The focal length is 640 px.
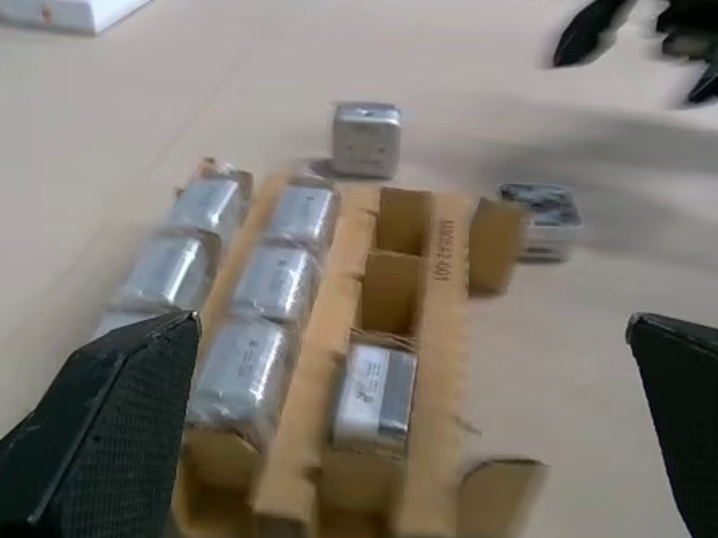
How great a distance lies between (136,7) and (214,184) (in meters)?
0.387

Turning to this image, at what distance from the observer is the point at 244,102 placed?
46.4 centimetres

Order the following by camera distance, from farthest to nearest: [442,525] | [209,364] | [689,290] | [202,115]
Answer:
[202,115], [689,290], [209,364], [442,525]

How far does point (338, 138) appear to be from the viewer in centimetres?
38.2

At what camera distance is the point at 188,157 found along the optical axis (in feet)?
1.322

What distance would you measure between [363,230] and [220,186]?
70mm

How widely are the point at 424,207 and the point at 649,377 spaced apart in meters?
0.214

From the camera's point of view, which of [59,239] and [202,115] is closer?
[59,239]

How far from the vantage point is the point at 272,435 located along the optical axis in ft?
0.695

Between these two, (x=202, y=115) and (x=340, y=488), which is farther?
(x=202, y=115)

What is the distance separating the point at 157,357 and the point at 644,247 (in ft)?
1.054

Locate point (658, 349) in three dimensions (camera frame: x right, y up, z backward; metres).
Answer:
(0.044, -0.012, -0.093)

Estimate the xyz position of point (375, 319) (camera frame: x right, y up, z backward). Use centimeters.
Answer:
(0.7, -2.3, -28.5)

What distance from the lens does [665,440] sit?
8.9 cm

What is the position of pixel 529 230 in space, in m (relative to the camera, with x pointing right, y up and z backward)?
(0.087, 0.020, -0.329)

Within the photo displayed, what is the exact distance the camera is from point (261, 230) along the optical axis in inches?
11.50

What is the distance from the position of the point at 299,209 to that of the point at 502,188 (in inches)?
4.77

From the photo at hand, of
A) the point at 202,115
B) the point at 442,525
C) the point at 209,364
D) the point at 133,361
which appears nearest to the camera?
the point at 133,361

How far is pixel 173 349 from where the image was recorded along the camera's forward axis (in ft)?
0.292

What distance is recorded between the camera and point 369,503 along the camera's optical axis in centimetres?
21.2

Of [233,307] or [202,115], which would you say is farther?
[202,115]

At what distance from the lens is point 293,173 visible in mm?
393

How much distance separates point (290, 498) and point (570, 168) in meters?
0.295
